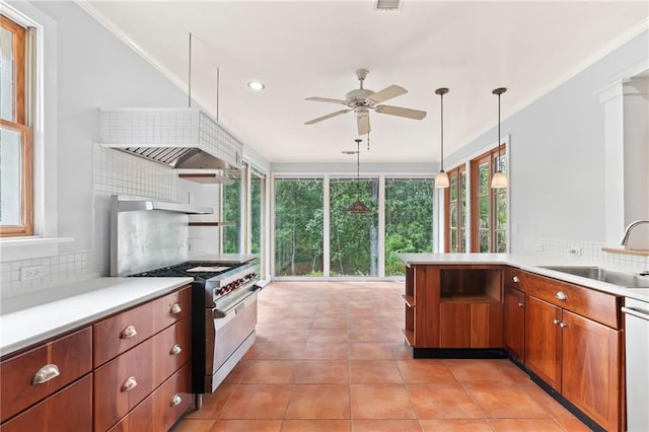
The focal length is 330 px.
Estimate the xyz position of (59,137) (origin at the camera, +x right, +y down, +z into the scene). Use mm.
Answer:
(-1506, -446, 1853)

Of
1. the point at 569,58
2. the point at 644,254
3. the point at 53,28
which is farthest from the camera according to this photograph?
the point at 569,58

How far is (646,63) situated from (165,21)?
3.24 m

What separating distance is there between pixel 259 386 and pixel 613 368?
223 centimetres

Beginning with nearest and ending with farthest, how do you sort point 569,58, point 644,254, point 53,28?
1. point 53,28
2. point 644,254
3. point 569,58

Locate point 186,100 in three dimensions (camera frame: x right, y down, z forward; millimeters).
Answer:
(-1354, -1126, 3191)

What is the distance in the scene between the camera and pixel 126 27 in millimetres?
2223

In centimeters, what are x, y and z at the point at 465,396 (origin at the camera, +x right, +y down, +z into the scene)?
(102, 130, 235)

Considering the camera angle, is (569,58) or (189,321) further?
(569,58)

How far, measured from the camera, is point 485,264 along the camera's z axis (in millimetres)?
2928

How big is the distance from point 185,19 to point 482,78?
254 cm

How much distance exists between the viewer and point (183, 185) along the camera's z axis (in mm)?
3271

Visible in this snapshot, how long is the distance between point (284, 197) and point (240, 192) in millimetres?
1806

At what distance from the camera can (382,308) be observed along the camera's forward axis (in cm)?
470

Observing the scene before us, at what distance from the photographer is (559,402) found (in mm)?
2223

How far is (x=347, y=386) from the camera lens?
2.49 meters

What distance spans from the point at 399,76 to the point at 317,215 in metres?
4.18

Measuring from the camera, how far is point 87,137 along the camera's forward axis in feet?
6.80

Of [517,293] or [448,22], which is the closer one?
[448,22]

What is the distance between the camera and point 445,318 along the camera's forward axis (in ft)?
9.70

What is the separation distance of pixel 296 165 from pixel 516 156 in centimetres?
415

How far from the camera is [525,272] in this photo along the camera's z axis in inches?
103
